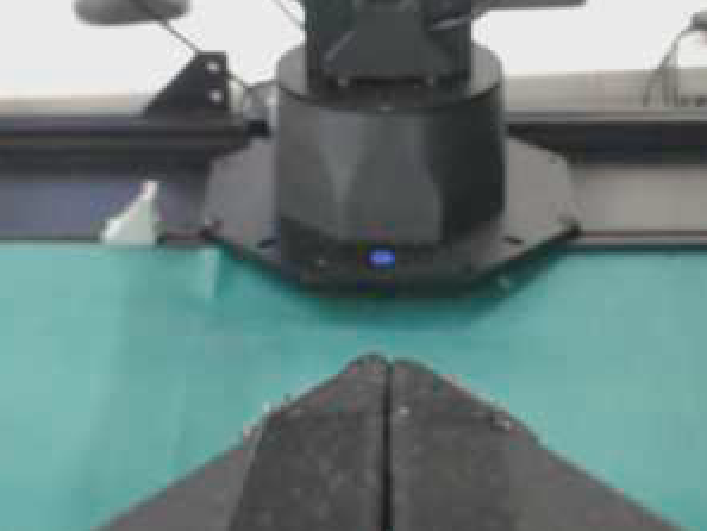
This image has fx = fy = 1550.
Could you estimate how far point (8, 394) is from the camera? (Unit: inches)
about 27.5 in
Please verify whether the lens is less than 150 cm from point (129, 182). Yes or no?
yes
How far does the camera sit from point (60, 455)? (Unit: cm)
about 65.3 cm
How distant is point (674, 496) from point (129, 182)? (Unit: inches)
about 16.1 in
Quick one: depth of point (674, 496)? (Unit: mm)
about 623 mm
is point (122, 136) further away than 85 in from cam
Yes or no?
no
